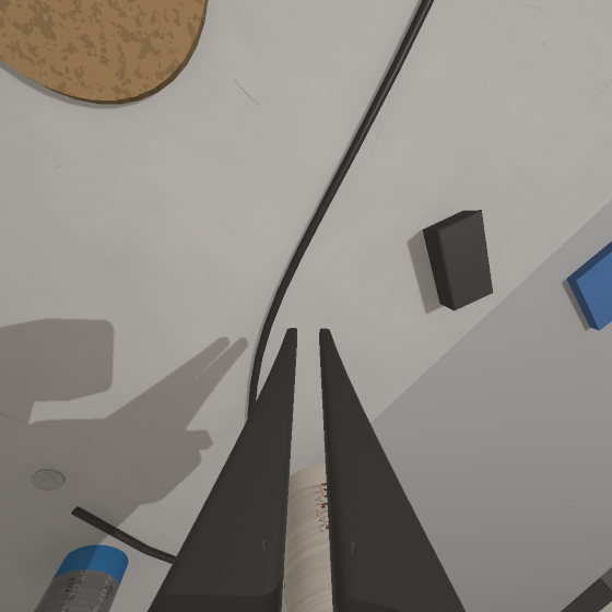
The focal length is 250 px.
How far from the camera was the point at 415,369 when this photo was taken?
0.186 metres

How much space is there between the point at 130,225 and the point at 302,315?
0.339ft

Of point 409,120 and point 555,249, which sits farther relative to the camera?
point 555,249

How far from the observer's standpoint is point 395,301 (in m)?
0.164

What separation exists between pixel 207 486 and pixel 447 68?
0.307 m

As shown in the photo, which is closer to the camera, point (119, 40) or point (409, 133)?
point (119, 40)

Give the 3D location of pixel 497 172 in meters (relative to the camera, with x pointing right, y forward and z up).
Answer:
(0.112, 0.145, 0.078)

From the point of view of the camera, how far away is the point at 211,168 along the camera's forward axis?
12.3 centimetres

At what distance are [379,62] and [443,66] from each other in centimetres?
3.3

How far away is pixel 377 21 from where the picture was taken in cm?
11.3

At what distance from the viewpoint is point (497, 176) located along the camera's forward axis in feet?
0.478

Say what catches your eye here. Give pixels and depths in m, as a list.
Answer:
- bottle (307,543): 0.158 m
- block (459,259): 0.143 m

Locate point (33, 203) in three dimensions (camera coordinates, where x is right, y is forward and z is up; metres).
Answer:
(-0.129, 0.117, 0.048)

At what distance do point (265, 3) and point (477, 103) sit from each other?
0.113 meters

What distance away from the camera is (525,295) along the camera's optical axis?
0.590 feet

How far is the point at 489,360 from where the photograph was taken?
0.196m

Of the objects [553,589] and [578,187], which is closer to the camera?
[578,187]

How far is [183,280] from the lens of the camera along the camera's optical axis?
13.9cm
